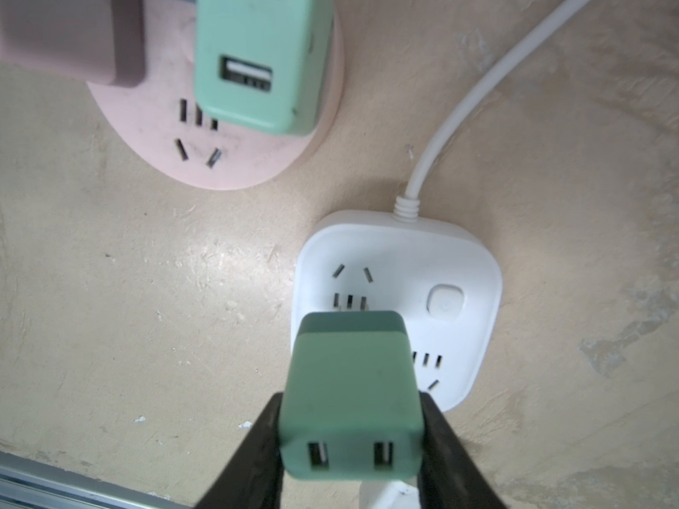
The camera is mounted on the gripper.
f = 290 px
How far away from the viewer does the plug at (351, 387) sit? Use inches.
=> 3.3
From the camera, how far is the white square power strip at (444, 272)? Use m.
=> 0.127
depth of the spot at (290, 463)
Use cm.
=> 7.9
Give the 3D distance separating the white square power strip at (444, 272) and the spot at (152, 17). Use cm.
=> 14.6
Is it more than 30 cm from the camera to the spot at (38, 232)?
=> no
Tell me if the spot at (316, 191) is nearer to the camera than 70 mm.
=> no
